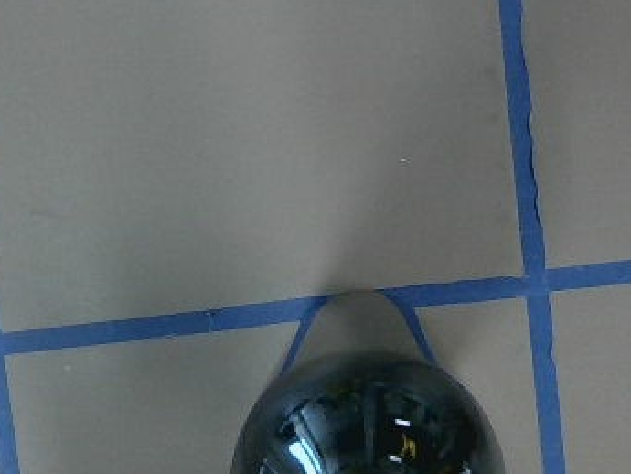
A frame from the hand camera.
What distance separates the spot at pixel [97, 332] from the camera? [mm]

379 millimeters

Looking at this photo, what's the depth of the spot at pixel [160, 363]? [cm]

37.8 centimeters

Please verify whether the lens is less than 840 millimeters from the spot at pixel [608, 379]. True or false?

True

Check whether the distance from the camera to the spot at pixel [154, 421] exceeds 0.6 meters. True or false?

False

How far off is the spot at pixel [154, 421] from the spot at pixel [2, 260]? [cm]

9.8 centimeters

